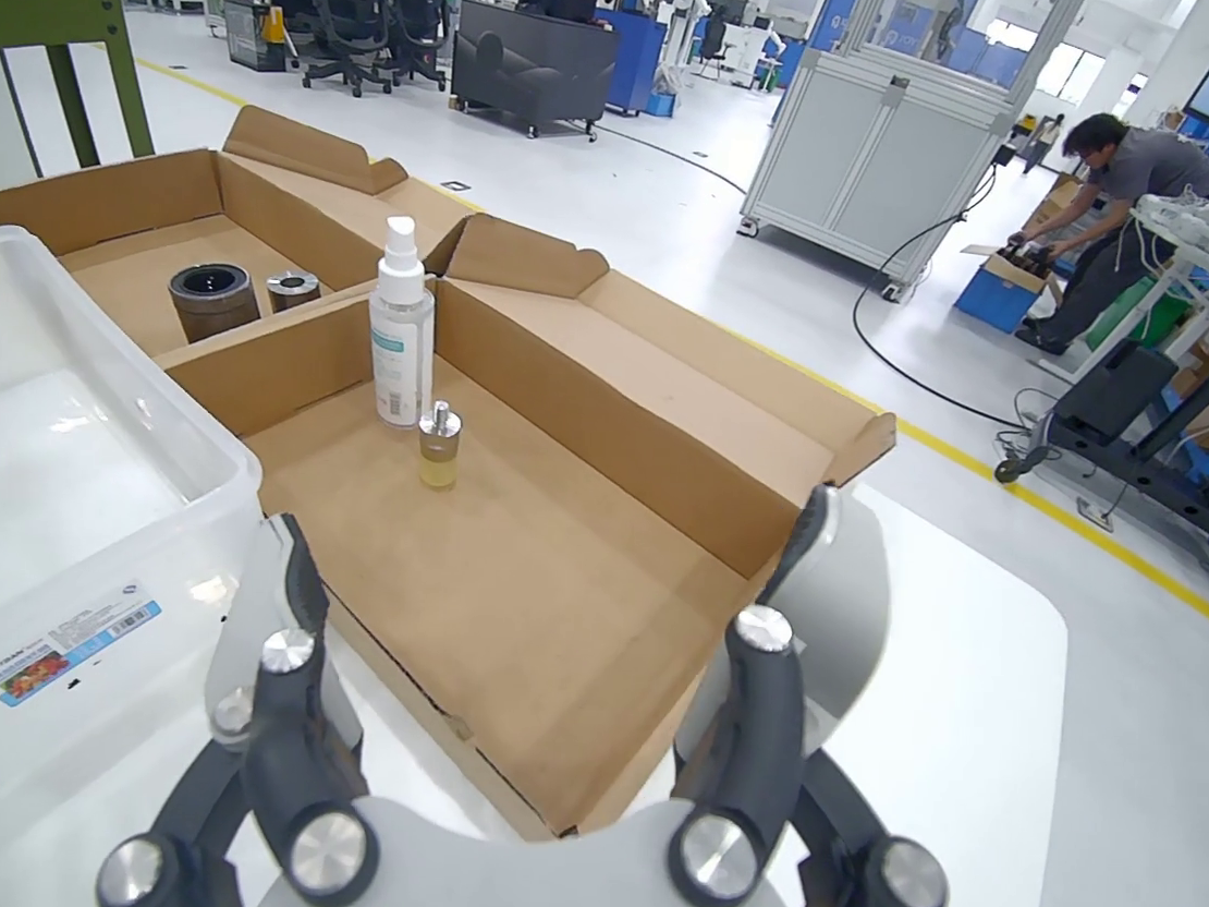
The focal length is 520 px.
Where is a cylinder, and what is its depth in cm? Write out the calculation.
Location: (214, 295)
Opposite edges: (177, 310), (250, 283)
Size in the image = √((250 - 177)² + (310 - 283)²) = 78 px
Real size ≈ 5.0 cm
Depth = focal length · real size / size in the image = 520 · 5.0 / 78 = 33.3 cm
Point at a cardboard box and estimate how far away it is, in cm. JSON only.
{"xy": [291, 195], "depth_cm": 47.3}
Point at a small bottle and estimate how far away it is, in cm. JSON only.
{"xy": [441, 427], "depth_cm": 32.6}
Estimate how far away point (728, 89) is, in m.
6.197
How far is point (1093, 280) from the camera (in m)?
2.169
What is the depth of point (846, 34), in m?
2.224
